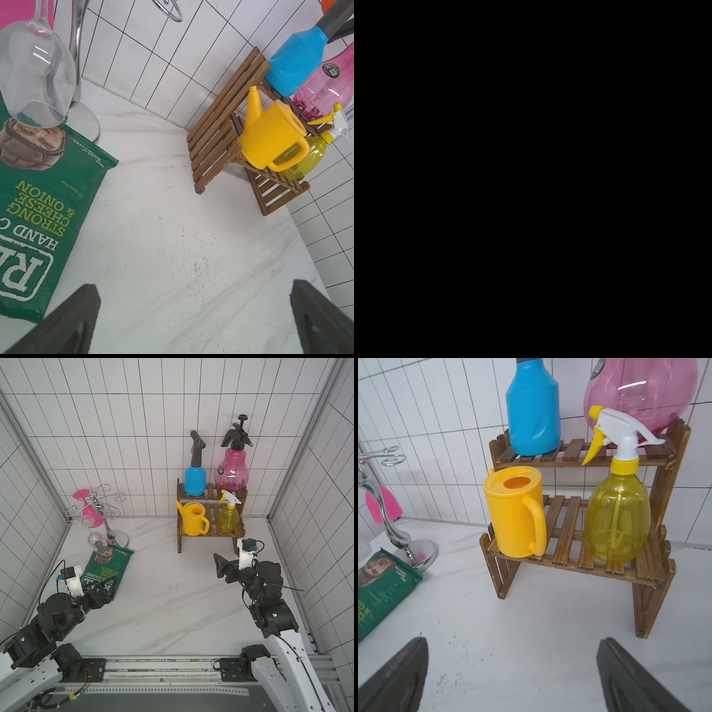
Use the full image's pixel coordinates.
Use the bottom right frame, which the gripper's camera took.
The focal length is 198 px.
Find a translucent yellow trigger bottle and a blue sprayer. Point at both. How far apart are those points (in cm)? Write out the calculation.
Translucent yellow trigger bottle: at (618, 518), depth: about 26.8 cm
Blue sprayer: at (532, 411), depth: about 32.2 cm
Offset in the image plane: about 20.1 cm
Depth offset = 32.2 - 26.8 = 5.4 cm
Total distance = sqrt(offset in the image plane^2 + depth offset^2) = sqrt(20.1^2 + 5.4^2) = 20.8 cm
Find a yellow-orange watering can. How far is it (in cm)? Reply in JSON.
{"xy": [513, 511], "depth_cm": 29.7}
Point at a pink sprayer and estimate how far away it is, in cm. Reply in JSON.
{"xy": [643, 388], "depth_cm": 27.7}
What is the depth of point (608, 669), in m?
0.090
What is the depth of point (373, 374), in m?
0.588
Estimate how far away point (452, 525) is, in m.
0.765
